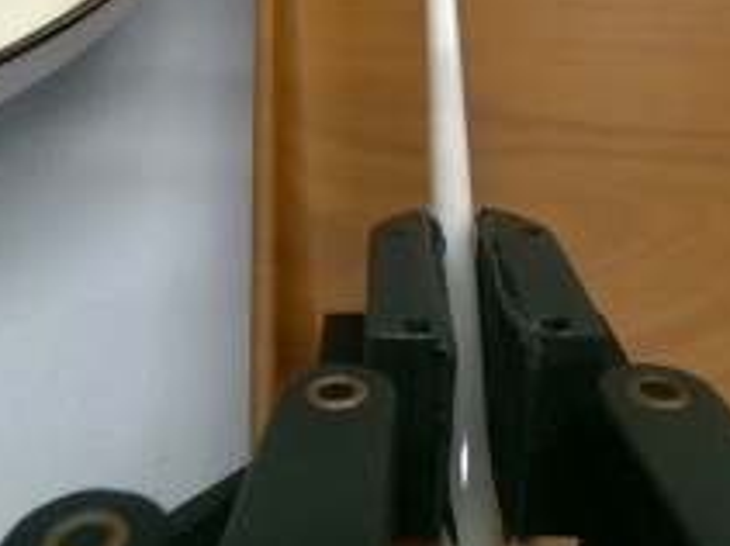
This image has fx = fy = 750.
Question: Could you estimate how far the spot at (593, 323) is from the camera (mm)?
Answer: 75 mm

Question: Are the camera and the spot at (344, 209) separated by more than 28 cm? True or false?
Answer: False

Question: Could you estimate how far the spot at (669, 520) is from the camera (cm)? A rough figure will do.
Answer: 6 cm

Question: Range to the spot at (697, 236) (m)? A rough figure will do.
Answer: 0.13 m

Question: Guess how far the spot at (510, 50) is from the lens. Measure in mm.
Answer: 150 mm

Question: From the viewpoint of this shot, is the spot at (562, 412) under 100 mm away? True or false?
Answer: True

